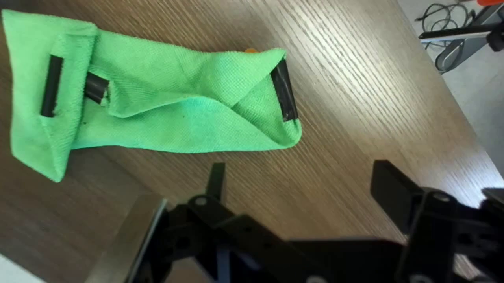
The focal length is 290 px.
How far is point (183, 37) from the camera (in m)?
0.263
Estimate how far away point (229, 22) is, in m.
0.264
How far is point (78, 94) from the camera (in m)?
0.237
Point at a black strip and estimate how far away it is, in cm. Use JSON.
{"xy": [56, 60], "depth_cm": 22.2}
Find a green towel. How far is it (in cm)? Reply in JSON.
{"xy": [189, 103], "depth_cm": 25.7}
